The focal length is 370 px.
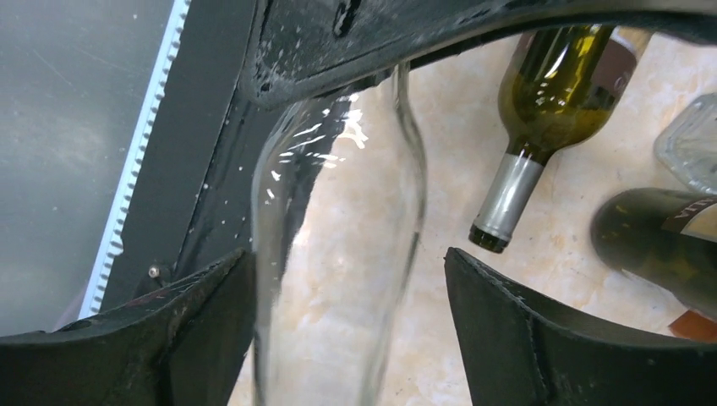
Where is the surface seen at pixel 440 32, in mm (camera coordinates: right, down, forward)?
(16, -34, 72)

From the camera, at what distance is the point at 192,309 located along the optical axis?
0.094 meters

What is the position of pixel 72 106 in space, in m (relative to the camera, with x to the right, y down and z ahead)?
(-0.232, -0.080, 0.292)

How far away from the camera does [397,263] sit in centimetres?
30.8

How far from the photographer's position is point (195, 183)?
299 mm

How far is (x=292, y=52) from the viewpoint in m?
0.092

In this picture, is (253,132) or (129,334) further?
(253,132)

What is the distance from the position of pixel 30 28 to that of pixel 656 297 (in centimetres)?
55.7

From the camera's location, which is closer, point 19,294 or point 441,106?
point 441,106

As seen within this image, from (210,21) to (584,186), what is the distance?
32.6cm

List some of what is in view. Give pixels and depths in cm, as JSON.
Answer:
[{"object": "green bottle", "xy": [550, 94], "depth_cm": 22.7}]

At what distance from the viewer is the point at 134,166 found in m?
0.299

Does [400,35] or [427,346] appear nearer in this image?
[400,35]

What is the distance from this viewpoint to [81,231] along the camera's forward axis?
1.013ft

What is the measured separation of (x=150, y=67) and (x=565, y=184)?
1.136ft

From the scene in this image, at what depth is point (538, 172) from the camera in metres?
0.250

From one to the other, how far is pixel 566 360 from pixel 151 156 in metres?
0.318

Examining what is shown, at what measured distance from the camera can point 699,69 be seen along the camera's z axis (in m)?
0.282
